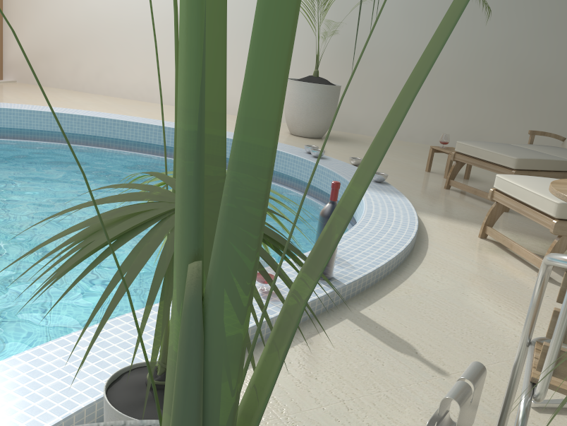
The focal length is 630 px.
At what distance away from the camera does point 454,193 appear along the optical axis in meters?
5.46

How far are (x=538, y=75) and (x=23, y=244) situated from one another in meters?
6.61

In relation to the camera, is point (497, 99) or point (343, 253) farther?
point (497, 99)

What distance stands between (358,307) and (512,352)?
64 cm

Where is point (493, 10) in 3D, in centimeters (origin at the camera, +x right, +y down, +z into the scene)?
(255, -246, 785)

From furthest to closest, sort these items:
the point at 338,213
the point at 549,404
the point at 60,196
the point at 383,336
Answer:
the point at 60,196 → the point at 383,336 → the point at 549,404 → the point at 338,213

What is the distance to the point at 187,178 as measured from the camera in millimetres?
261

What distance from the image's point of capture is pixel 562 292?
1.34 meters

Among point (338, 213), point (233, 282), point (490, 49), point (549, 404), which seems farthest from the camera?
point (490, 49)

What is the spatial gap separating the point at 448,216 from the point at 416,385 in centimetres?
263

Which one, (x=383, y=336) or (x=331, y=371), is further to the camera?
(x=383, y=336)

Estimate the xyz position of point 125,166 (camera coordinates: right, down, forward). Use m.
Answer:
(-1.52, -0.45, 5.96)

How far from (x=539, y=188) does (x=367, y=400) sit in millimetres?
2190

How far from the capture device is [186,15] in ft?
0.78

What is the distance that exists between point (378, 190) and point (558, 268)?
1469 mm

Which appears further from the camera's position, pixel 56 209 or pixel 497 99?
pixel 497 99

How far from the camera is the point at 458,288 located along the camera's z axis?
10.3 feet

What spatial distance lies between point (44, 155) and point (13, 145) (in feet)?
1.53

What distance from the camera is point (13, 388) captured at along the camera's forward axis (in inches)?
64.8

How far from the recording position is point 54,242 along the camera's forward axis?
3.72 m

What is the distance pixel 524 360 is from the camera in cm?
177

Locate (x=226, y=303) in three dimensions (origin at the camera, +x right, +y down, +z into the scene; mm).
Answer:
(-26, 40, 276)

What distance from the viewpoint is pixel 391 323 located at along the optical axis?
8.59ft
